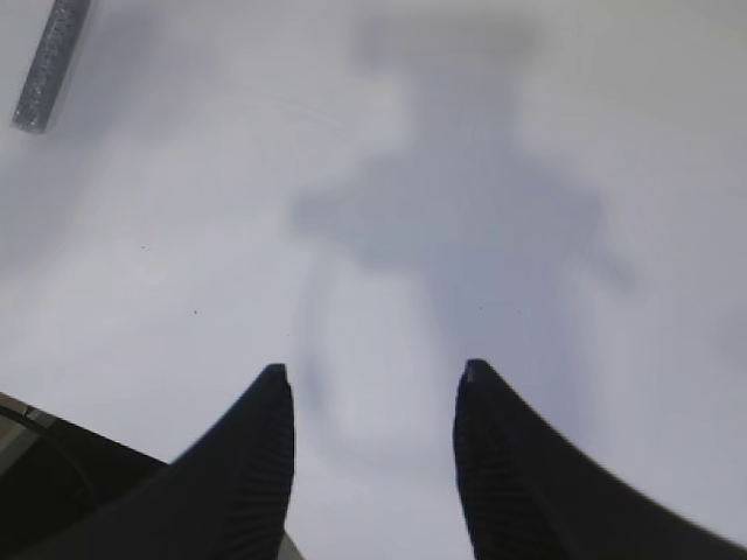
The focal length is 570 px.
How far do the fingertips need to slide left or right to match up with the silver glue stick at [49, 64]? Close to 176mm left.
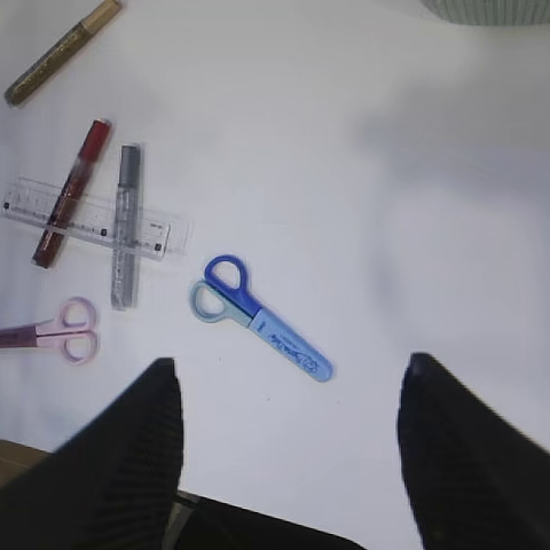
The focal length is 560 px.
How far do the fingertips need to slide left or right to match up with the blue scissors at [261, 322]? Close to 14mm left.
